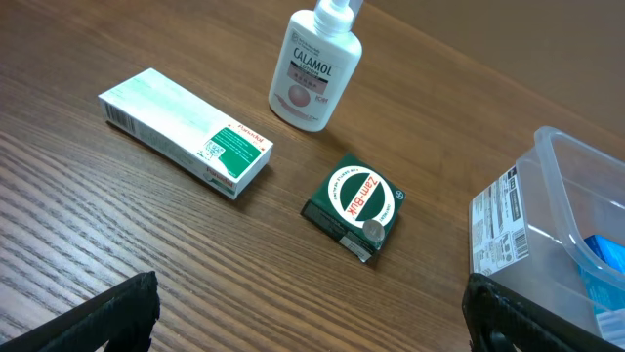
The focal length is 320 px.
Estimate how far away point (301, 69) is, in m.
0.259
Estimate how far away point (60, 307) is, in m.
0.167
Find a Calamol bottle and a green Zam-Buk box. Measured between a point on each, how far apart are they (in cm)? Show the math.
Calamol bottle: at (322, 48), depth ≈ 23.9 cm
Green Zam-Buk box: at (353, 206), depth ≈ 24.0 cm
Difference in the image plane ≈ 12.2 cm
Depth difference = 24.0 − 23.9 = 0.1 cm
Straight-line distance = √(difference in the image plane² + depth difference²) = √(12.2² + 0.1²) = 12.2 cm
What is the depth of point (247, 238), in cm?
22.5
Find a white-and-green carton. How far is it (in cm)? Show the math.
Pixel: (150, 107)
Edge pixels: (116, 86), (256, 173)
Size in pixels = √((256 − 116)² + (173 − 86)²) = 165 px
True size ≈ 12.2 cm
Depth = focal length × true size / size in pixels = 320 × 12.2 / 165 = 23.7 cm
